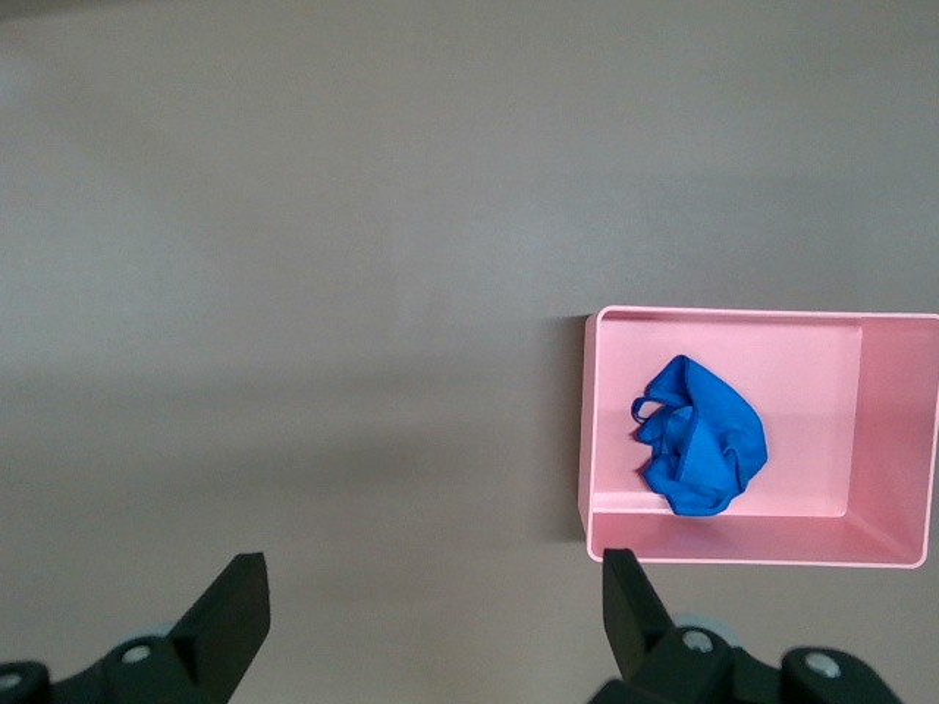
- Width of the cloth at (x=706, y=439) please. In millimeters, please. Reply in plain English.
- The cloth at (x=706, y=439): about 142 mm.
